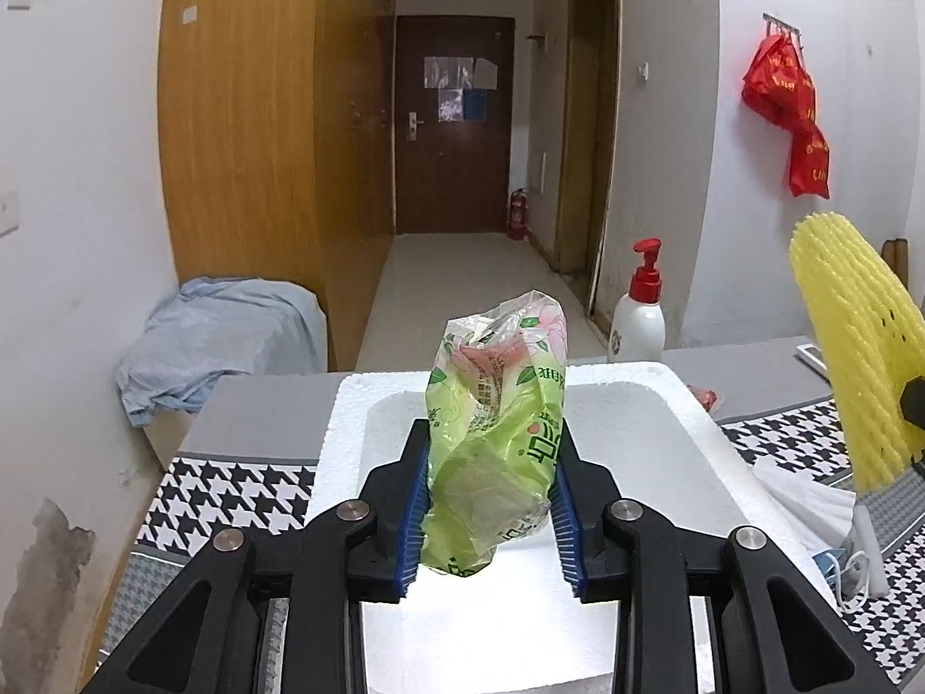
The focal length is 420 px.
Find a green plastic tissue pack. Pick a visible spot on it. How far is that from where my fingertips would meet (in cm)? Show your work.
Where the fingertips would meet: pixel (487, 431), depth ≈ 13.1 cm
Green plastic tissue pack: pixel (493, 396), depth ≈ 11.0 cm
Ahead = object depth − fingertip depth = 11.0 − 13.1 = -2.1 cm
Right of the fingertips ≈ 0.2 cm
Down from the fingertips ≈ -1.5 cm
Straight-line distance = √(ahead² + right² + down²) = √((-2.1)² + 0.2² + (-1.5)²) = 2.6 cm
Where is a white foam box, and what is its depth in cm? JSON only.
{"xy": [509, 628], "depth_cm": 21.1}
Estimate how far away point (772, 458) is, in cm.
35.3
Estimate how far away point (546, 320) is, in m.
0.13
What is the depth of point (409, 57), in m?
3.07
